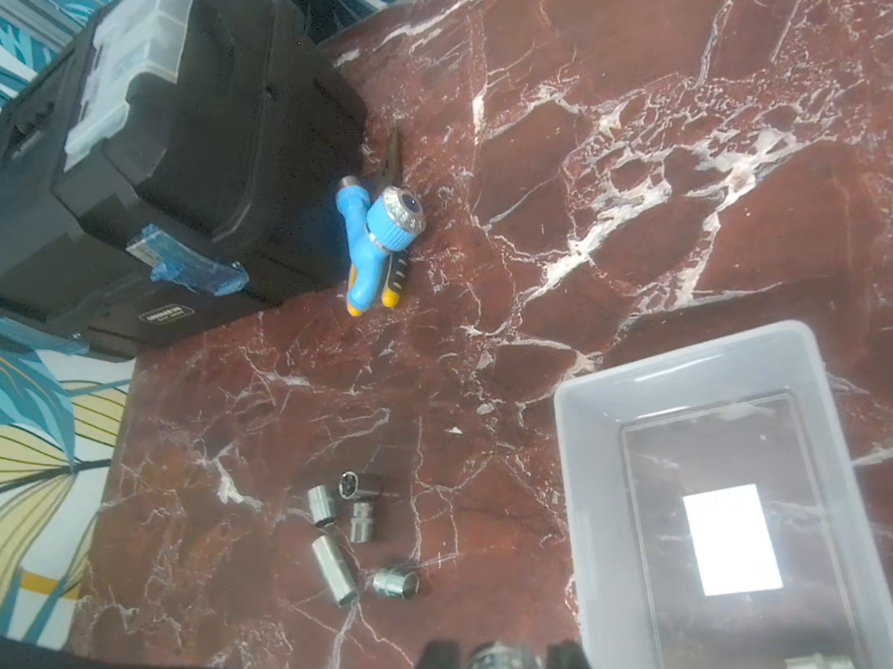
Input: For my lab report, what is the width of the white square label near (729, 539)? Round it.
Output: 4 cm.
